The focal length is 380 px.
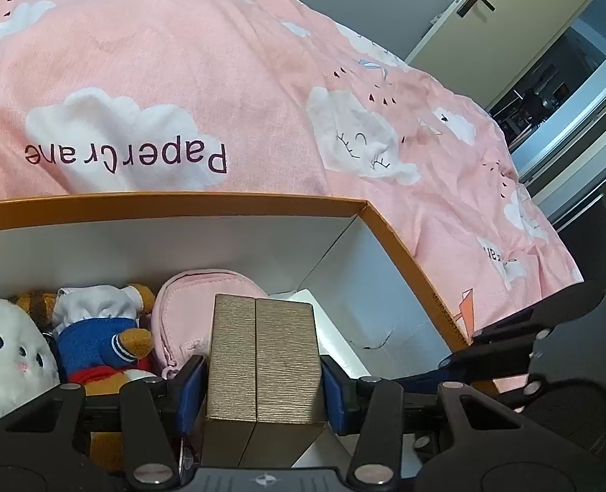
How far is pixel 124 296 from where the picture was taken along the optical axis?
171 mm

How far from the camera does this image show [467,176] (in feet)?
2.327

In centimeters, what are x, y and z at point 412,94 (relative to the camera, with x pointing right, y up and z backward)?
(27.1, 36.9, -83.5)

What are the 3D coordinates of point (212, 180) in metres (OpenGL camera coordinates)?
(-0.067, 0.049, -0.273)

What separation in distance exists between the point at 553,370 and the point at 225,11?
42.7 centimetres

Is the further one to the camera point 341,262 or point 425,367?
point 341,262

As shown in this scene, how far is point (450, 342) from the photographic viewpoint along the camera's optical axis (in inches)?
9.09

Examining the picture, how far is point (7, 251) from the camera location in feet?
0.407

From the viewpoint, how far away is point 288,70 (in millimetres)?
399

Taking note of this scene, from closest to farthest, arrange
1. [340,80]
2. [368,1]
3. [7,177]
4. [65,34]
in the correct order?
[7,177], [65,34], [340,80], [368,1]

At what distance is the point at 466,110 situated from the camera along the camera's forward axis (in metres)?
1.012

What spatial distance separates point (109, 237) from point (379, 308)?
0.192m

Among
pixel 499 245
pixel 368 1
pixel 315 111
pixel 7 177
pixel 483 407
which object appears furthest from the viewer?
pixel 368 1

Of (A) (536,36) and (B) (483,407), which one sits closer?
(B) (483,407)

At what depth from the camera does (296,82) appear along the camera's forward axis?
40.5 cm

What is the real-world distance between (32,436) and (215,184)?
235 millimetres

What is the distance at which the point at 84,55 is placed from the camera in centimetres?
24.3

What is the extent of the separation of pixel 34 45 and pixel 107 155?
0.129 metres

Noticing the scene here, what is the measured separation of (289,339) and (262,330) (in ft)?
0.037

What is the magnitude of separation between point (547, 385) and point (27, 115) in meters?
0.352

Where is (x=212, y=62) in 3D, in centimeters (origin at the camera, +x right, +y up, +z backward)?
(-7.7, 16.6, -30.1)

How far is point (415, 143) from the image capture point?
62.0 centimetres

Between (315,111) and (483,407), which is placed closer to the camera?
(483,407)
